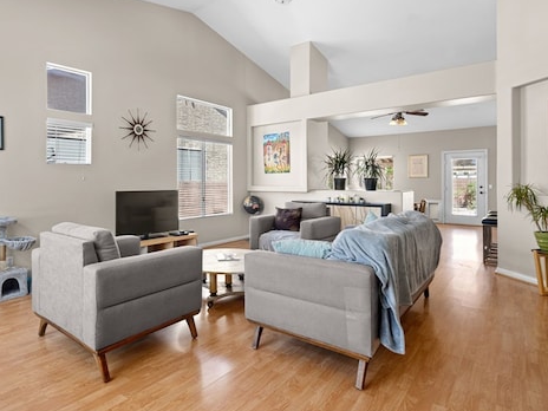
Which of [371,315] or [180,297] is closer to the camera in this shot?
[371,315]

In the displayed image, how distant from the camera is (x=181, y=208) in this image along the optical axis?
6251 millimetres

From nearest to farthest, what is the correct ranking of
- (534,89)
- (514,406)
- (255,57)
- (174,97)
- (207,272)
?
(514,406) < (207,272) < (534,89) < (174,97) < (255,57)

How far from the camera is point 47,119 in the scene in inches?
169

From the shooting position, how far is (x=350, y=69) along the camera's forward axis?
7.34m

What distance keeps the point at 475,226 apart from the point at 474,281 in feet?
19.0

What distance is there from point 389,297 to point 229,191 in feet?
17.1

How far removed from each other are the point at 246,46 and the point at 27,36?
3.99 metres

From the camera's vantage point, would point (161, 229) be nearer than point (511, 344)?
No

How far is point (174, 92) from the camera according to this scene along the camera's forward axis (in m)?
5.86

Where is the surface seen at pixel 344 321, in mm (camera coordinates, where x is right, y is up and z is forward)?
(429, -722, 2328)

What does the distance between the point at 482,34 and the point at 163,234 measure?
19.3ft

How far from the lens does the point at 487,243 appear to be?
566 cm

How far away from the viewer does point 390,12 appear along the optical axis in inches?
216

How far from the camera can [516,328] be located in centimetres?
328

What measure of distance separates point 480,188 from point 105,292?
9986 millimetres

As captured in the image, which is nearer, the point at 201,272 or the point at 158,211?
the point at 201,272

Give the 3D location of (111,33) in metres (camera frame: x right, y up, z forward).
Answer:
(-2.39, 2.53, 4.90)

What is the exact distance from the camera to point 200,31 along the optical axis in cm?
629

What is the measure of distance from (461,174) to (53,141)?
31.9 ft

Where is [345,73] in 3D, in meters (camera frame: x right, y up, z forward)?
(1.50, 2.83, 7.58)

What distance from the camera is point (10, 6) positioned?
151 inches

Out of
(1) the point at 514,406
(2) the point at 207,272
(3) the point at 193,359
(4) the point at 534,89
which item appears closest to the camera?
(1) the point at 514,406
